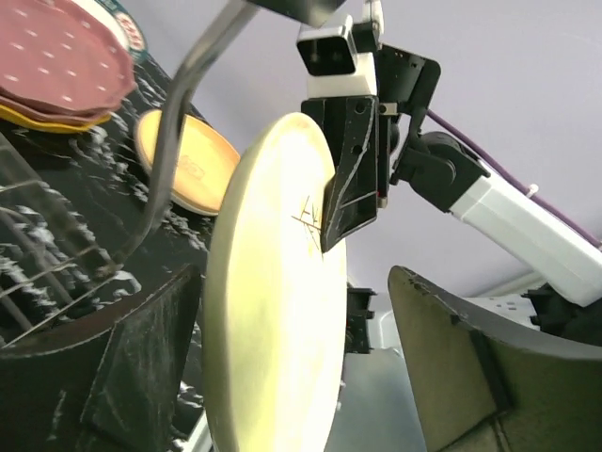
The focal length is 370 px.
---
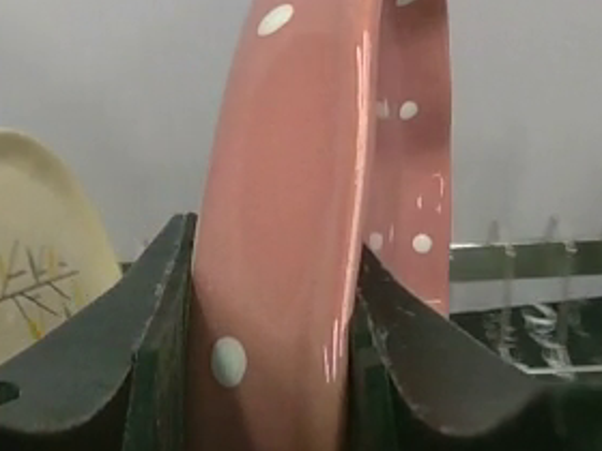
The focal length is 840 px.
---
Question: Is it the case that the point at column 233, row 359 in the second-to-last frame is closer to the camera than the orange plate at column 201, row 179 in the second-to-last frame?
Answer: Yes.

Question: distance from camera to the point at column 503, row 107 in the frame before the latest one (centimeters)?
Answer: Around 62.4 centimetres.

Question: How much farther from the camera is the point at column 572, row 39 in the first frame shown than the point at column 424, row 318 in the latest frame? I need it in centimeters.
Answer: 46.2 centimetres.

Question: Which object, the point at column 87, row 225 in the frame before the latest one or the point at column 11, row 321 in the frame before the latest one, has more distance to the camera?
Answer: The point at column 87, row 225 in the frame before the latest one.

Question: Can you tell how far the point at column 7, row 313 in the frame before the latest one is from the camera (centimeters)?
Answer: Around 31.5 centimetres.

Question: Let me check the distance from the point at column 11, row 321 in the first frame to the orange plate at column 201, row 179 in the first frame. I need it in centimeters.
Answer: Around 33.5 centimetres.

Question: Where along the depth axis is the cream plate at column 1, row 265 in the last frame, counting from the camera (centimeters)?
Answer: Around 28.7 centimetres.

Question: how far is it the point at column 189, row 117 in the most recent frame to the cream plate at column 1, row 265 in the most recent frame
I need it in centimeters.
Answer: Around 38.7 centimetres.

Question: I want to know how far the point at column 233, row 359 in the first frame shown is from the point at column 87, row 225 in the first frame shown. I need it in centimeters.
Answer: Around 37.3 centimetres.

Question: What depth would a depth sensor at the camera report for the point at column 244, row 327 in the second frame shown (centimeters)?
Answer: Around 10.5 centimetres.

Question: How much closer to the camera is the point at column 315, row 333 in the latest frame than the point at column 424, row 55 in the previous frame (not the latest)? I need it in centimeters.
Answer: 51.8 centimetres.

